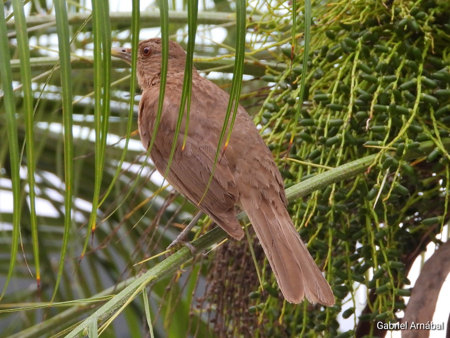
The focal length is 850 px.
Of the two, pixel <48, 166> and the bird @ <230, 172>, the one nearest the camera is the bird @ <230, 172>.
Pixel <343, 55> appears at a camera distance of 50.6 cm.
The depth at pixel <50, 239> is 72.1 cm.
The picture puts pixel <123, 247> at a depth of 71.8 cm.
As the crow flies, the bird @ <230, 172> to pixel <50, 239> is 22.1 cm.
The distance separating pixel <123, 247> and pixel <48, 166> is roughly 9.4 cm.
